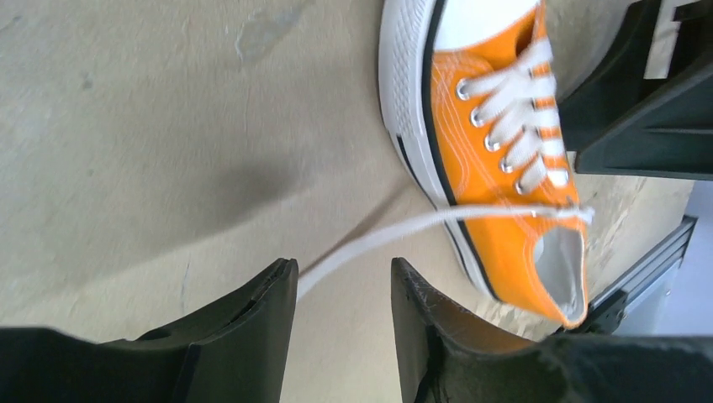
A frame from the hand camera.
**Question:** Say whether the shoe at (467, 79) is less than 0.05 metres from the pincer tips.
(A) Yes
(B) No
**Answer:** (B)

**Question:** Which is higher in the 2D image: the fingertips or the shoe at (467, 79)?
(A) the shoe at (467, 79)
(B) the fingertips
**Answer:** (A)

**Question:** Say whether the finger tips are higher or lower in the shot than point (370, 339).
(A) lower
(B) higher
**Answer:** (B)

